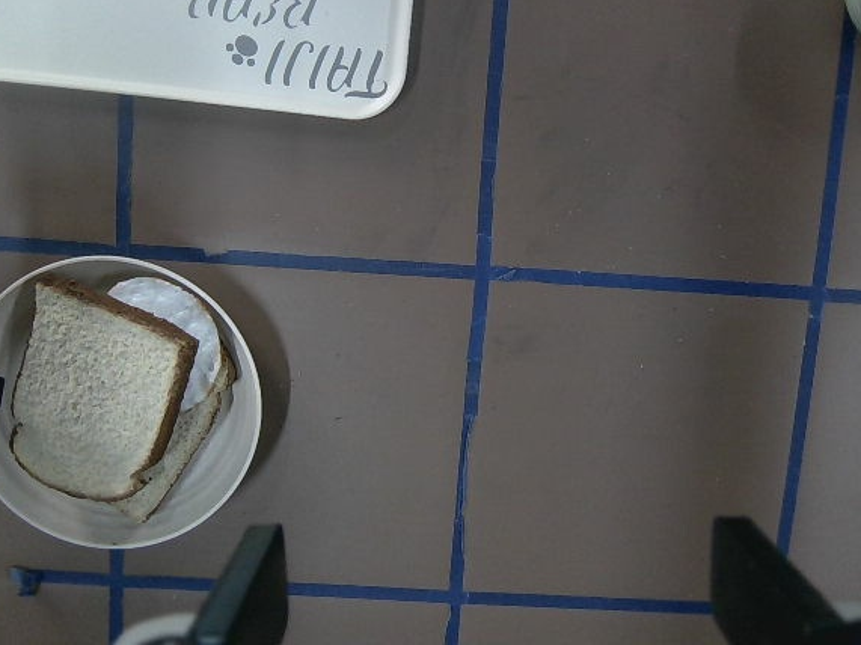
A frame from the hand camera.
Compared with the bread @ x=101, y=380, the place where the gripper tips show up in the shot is lower.
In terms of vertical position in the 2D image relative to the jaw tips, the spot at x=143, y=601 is further down.
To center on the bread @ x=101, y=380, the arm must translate left.
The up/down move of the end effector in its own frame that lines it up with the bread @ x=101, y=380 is 3.5 centimetres down.
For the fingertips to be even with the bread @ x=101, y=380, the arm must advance 28.0 centimetres.
